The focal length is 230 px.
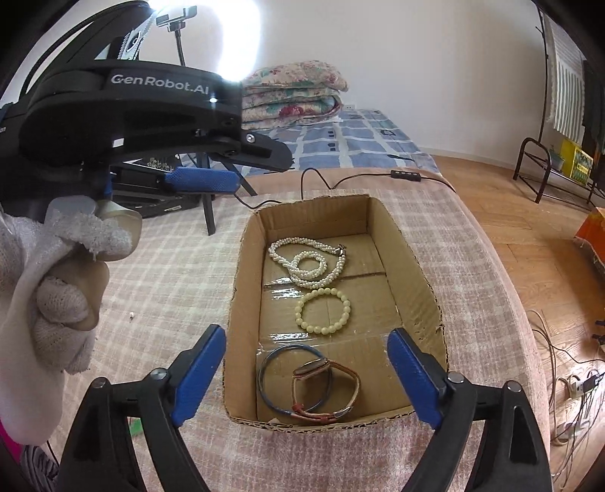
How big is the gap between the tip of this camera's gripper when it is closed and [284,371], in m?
0.103

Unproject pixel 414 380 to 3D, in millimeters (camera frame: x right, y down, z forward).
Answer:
(44, 47, 78)

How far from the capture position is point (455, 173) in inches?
45.93

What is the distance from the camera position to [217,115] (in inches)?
2.93

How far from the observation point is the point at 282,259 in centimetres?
29.5

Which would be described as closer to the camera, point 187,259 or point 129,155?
point 129,155

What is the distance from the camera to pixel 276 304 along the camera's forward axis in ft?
0.868

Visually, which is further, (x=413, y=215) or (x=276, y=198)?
(x=276, y=198)

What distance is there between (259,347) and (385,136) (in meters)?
0.856

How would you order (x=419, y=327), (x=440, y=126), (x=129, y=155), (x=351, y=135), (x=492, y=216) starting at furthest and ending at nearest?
(x=440, y=126) > (x=492, y=216) > (x=351, y=135) > (x=419, y=327) > (x=129, y=155)

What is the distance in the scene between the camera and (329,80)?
75.2cm

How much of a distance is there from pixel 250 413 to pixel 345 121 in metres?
1.161

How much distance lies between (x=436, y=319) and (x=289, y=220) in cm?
22.5

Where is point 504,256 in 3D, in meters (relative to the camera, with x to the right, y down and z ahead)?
(0.800, -0.027, 0.673)

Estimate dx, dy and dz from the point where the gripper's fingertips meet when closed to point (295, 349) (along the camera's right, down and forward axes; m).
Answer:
(-0.010, 0.049, 0.091)

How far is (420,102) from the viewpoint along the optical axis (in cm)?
112.8

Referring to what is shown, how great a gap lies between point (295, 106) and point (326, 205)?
2.851ft

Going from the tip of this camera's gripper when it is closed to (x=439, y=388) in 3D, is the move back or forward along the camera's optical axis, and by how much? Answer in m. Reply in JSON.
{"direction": "back", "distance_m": 0.066}

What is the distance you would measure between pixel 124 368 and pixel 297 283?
265mm

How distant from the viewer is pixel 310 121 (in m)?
0.946

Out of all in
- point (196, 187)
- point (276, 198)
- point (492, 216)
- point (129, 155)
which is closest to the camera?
point (129, 155)

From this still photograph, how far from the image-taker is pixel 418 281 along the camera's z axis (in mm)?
202

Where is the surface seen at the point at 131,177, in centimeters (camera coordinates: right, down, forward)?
(-10.9, -5.4, 11.0)

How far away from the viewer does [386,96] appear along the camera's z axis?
1.152 m

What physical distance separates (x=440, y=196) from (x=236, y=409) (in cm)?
46.2

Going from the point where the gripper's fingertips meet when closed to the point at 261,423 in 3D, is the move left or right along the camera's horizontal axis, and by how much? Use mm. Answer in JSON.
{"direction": "left", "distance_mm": 30}
